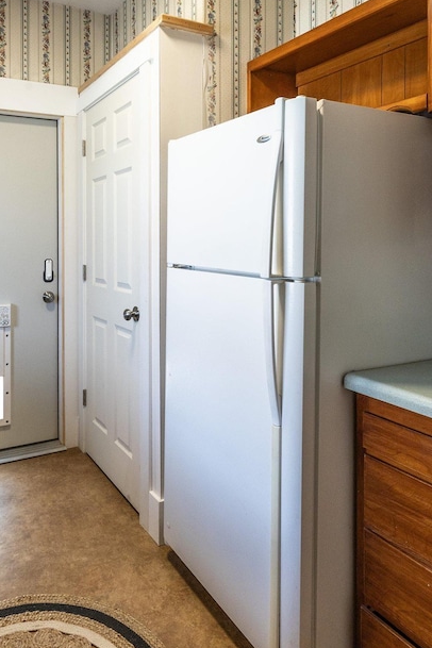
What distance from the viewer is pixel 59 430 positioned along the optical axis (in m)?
3.26

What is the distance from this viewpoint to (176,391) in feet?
6.50

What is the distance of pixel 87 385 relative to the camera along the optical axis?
10.2ft

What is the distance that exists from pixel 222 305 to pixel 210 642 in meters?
1.07

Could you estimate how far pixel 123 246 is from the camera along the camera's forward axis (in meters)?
2.57

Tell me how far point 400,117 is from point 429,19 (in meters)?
0.28

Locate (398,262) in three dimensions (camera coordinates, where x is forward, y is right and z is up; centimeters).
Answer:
(158, 51, 17)

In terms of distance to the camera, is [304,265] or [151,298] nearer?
[304,265]

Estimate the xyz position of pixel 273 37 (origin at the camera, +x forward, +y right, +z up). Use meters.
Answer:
(2.44, 0.25, 1.25)

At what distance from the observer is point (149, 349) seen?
2327 mm

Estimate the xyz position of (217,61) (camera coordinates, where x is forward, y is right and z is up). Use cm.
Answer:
(229, 0, 108)

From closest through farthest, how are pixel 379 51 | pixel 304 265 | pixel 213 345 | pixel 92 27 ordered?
pixel 304 265
pixel 213 345
pixel 379 51
pixel 92 27

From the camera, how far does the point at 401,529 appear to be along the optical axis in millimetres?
1354

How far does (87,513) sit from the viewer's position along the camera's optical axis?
2.50m

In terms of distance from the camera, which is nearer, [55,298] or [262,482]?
[262,482]

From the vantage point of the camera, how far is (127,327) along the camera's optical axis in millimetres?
2553

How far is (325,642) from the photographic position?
1476 mm

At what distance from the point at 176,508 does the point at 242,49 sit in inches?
74.4

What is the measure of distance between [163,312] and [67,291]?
1142 mm

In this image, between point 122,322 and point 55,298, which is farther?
point 55,298

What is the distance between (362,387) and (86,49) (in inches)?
106

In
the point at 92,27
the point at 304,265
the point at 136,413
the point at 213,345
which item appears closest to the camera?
the point at 304,265

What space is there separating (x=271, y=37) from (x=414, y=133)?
1.14 m
